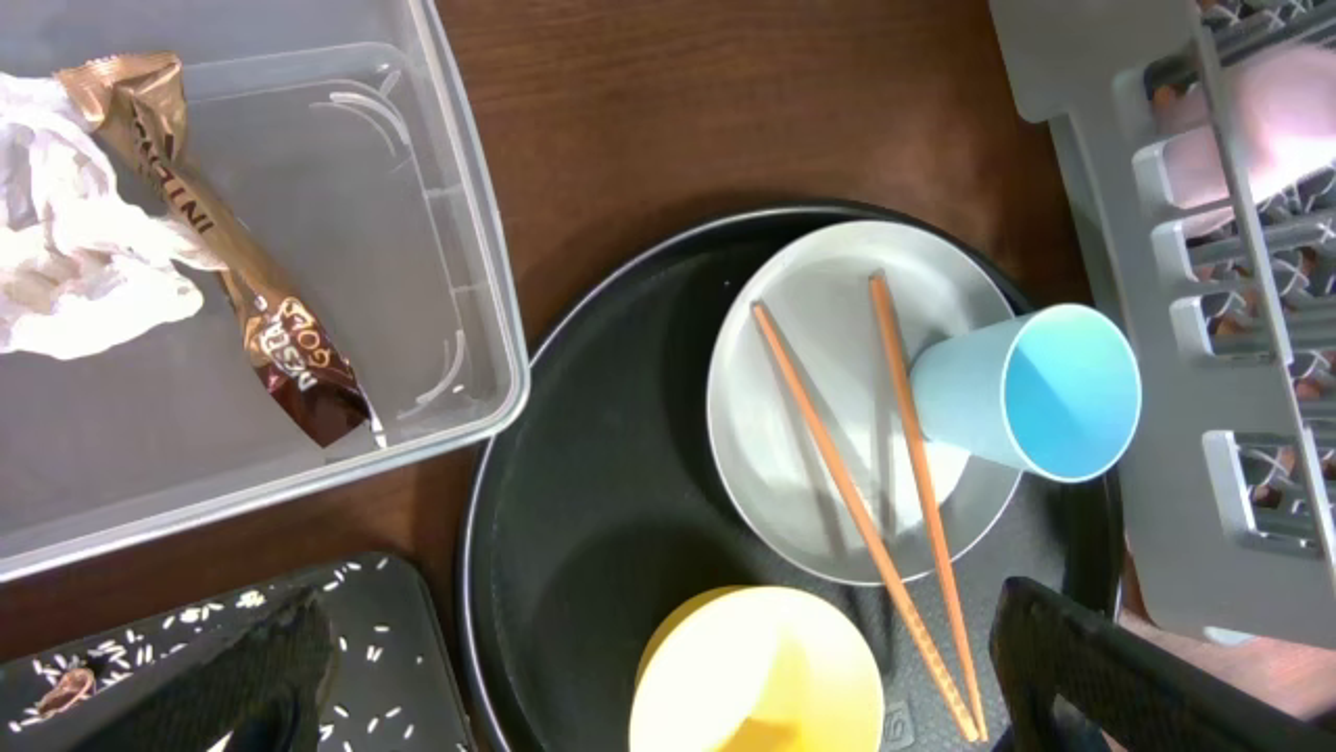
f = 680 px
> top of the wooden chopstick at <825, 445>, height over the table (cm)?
2.9cm
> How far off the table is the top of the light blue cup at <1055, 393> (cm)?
9.2cm
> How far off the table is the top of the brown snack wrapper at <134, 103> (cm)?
5.3cm
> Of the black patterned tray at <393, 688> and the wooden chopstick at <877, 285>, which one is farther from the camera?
The wooden chopstick
